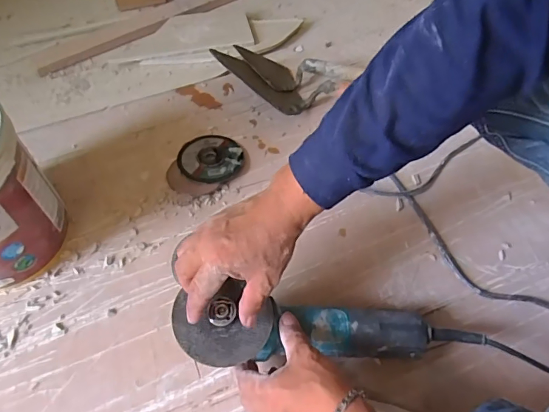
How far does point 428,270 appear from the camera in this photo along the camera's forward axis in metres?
0.59

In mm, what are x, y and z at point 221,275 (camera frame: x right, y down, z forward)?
(-49, 64, 394)

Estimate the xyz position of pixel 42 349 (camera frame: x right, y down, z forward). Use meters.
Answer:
(-0.282, 0.174, 0.514)

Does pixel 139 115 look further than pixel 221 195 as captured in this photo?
Yes

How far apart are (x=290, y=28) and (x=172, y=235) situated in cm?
48.6

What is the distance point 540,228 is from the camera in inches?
25.20

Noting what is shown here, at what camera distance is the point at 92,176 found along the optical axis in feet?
2.13

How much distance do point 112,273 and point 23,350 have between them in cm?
13.4

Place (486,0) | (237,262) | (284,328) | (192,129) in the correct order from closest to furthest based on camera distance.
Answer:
(486,0)
(237,262)
(284,328)
(192,129)

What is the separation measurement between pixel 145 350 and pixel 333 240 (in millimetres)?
288

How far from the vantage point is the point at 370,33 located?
33.61 inches

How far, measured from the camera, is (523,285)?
0.59m

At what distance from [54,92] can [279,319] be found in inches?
22.77

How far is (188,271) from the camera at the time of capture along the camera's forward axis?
1.356ft

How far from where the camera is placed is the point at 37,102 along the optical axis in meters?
0.72

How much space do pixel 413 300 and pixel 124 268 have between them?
1.266 ft

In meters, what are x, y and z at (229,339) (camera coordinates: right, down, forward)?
(-0.047, 0.138, 0.443)

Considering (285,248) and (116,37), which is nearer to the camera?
(285,248)

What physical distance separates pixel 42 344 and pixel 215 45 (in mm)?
567

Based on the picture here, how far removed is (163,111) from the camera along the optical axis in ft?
2.37

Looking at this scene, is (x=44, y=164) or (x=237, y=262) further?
(x=44, y=164)

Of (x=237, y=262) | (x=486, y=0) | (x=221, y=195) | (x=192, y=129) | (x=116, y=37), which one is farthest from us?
(x=116, y=37)

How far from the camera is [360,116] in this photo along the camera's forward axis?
0.35m
